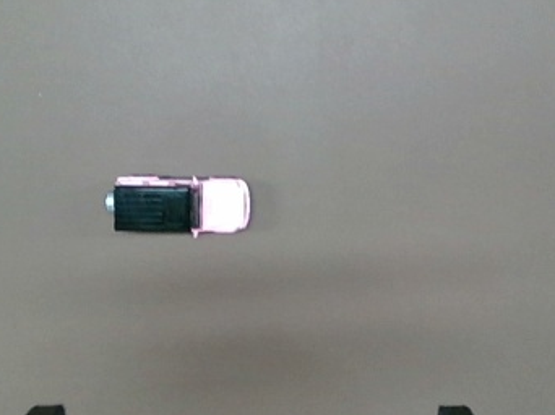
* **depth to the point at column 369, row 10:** 592 millimeters
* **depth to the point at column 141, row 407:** 652 millimeters
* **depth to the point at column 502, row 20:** 592 millimeters
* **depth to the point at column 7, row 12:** 595 millimeters
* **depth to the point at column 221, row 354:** 644 millimeters
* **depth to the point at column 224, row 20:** 595 millimeters
